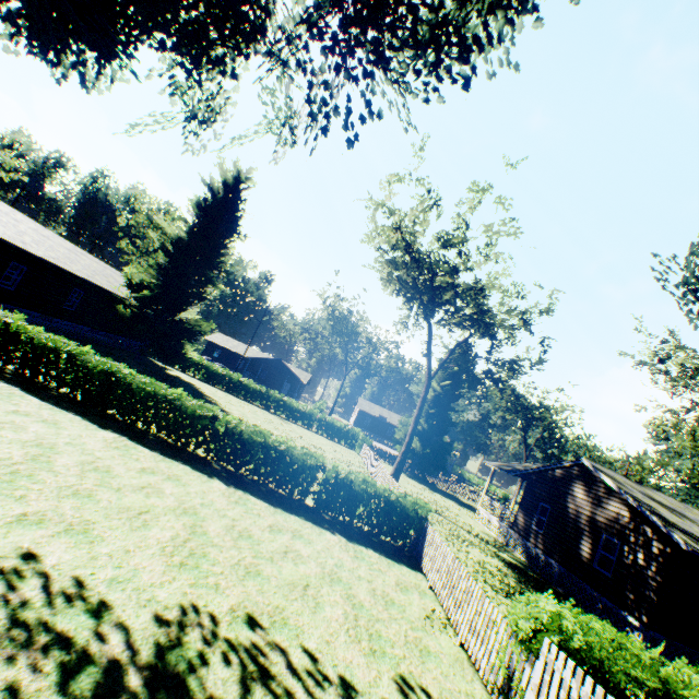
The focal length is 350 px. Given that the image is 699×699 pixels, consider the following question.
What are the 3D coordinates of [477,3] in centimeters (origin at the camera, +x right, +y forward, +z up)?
(290, 789, 780)

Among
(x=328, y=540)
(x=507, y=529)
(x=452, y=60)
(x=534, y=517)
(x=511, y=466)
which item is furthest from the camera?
(x=511, y=466)

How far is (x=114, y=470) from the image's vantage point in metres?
9.16

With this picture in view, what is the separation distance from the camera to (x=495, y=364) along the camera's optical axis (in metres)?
28.4

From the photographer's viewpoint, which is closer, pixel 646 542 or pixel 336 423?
pixel 646 542

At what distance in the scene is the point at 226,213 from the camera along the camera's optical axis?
32.1 m

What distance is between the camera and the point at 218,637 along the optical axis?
5.40 metres

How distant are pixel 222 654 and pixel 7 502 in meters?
4.69

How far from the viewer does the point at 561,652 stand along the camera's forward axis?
5.73 m

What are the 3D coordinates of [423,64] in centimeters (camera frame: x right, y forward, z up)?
(194, 921, 750)

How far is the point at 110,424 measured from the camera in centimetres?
1236

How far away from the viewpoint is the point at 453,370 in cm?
3822

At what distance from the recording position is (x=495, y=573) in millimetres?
15375

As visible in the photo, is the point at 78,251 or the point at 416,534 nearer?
the point at 416,534

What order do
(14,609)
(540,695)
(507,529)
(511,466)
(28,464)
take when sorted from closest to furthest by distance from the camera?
(14,609), (540,695), (28,464), (507,529), (511,466)

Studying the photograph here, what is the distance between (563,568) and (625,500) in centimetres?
481

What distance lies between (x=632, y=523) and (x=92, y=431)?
21.8 m

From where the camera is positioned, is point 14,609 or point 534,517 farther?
point 534,517

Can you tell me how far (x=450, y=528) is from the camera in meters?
20.2

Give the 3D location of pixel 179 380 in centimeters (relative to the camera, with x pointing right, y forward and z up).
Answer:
(-1471, 3027, -270)

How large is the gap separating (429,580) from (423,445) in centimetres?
2853

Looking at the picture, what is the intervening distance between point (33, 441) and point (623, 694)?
1349 cm

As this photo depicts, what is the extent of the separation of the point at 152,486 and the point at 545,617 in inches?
368
